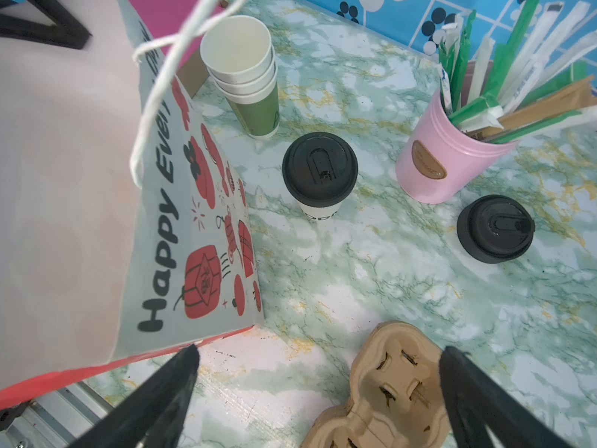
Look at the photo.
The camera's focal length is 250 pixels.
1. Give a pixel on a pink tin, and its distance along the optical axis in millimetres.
<438, 163>, 289 millimeters
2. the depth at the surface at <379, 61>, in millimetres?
That's 474 millimeters.
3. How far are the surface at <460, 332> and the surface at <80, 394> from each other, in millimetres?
approx 508 millimeters
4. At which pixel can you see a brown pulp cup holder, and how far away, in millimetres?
<384, 387>, 287 millimeters
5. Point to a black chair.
I can't spot any black chair.
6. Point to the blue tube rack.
I can't find the blue tube rack in this picture.
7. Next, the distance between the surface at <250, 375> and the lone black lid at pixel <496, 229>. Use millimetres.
About 381 millimeters, straight-line.
